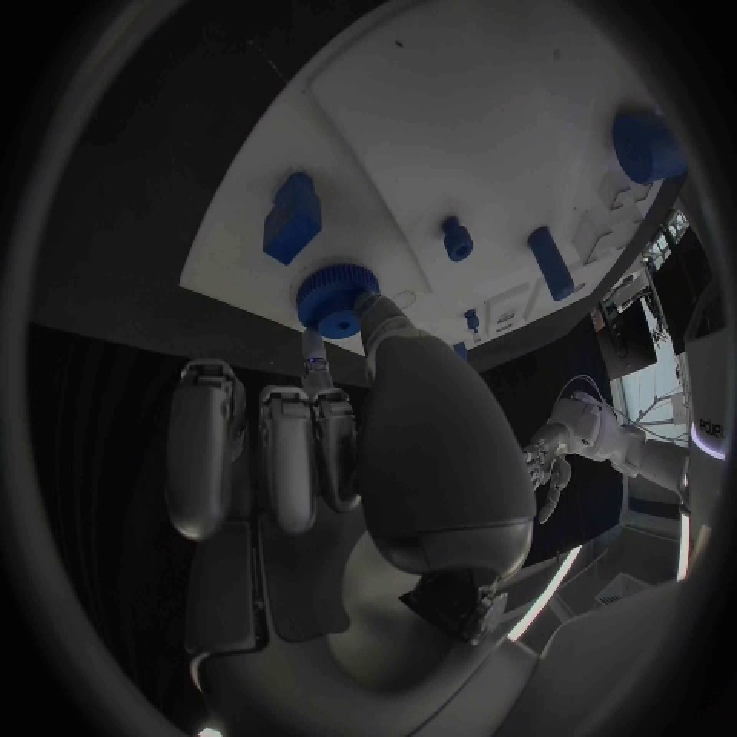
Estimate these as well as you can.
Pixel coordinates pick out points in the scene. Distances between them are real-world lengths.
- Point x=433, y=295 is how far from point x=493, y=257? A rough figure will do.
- 61 millimetres
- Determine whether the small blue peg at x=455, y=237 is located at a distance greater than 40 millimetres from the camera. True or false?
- true
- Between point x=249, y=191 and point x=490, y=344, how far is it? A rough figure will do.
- 431 millimetres
